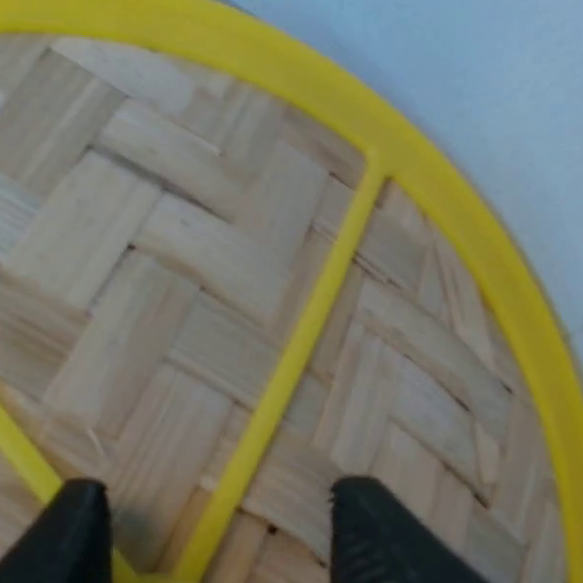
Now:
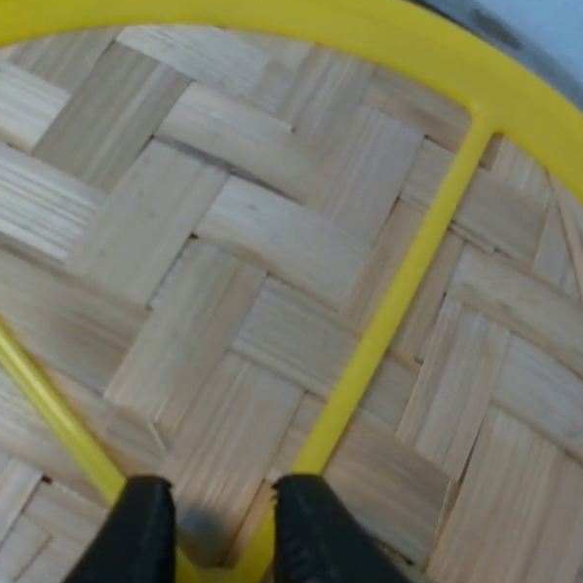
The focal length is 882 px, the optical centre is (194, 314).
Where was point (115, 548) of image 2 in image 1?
on the gripper
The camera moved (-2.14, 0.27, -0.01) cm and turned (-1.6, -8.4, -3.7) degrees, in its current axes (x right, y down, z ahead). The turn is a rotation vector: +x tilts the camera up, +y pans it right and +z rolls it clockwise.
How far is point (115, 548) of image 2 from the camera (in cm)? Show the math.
Same point in image 1: it moves with the camera, so can't triangulate
Depth ≈ 9.5 cm
